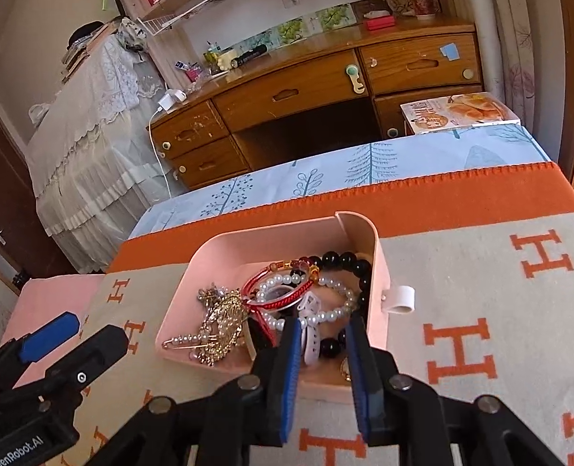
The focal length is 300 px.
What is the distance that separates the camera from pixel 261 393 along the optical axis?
0.244 ft

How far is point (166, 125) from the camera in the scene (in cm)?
100.9

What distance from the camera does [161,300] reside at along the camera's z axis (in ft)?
1.08

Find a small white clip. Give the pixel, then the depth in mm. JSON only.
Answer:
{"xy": [400, 300], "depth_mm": 170}

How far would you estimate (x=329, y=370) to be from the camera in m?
0.19

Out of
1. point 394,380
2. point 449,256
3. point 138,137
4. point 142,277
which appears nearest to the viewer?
point 394,380

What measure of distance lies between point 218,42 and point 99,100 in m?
0.63

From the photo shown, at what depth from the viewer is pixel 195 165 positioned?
113.1cm

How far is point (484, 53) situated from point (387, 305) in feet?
2.60

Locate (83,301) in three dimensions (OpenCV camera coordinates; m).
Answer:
(-0.635, 0.194, 0.727)

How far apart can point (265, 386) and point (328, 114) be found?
1.04m

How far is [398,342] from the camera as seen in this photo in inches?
7.13

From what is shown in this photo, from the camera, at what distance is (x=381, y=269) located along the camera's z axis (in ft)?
0.62

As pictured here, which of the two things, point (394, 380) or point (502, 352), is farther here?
point (502, 352)

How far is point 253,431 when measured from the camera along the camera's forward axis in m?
0.07

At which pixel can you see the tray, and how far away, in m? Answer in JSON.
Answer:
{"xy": [379, 263], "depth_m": 0.184}

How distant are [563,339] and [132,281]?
1.630ft

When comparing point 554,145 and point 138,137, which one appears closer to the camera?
point 554,145

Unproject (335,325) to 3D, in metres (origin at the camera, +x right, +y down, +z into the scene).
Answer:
(0.033, 0.066, 0.199)
